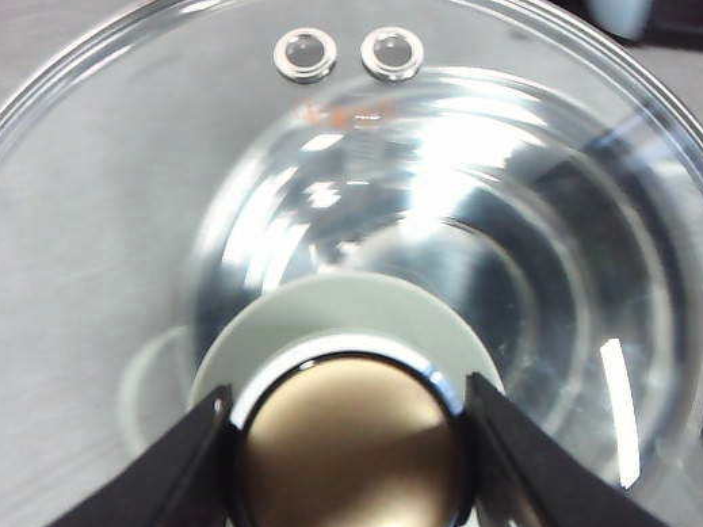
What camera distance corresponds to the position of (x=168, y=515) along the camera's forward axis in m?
0.09

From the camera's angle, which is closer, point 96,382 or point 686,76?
point 96,382

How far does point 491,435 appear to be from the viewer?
0.330 feet

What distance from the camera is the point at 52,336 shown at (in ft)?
1.38

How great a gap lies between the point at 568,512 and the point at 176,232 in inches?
15.27

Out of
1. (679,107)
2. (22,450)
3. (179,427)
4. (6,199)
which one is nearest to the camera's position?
(179,427)

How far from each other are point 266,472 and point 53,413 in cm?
35.8

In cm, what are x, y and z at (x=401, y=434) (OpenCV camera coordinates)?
(0.9, 3.0, 11.0)

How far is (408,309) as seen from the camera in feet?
0.83

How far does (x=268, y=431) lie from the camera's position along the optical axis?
10.9cm

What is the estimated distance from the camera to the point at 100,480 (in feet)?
1.33

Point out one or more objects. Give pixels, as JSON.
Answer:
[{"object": "glass lid", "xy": [113, 263]}]

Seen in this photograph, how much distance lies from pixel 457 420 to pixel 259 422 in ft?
0.12

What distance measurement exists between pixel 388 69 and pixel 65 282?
323 mm

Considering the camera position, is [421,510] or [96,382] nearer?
[421,510]

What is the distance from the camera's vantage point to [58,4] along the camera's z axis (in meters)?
0.46

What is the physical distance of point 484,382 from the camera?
4.79 inches

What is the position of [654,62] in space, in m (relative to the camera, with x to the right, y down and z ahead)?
(0.225, -0.149, 0.454)
